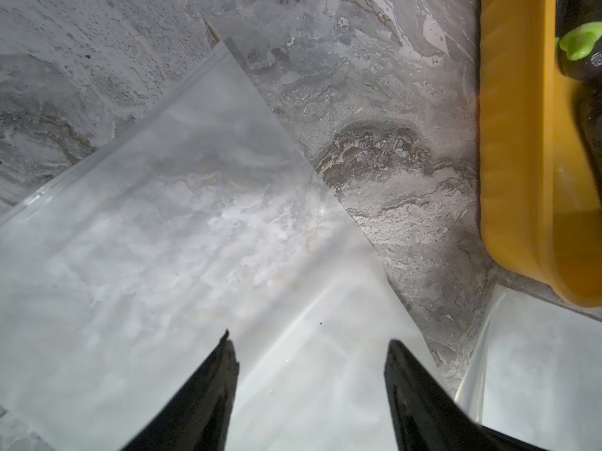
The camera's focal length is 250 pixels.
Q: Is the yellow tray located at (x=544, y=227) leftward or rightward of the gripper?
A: Right
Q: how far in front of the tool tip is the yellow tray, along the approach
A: Approx. 8.8 cm
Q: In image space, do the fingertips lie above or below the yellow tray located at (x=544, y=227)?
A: Below
